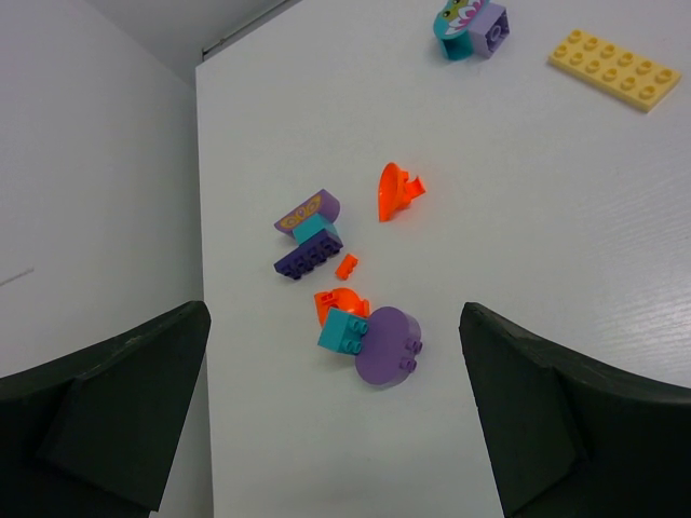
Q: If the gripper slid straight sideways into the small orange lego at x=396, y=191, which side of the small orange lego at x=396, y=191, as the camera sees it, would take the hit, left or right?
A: left
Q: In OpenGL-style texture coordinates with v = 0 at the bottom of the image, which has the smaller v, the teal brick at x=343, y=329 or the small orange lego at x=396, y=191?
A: the teal brick
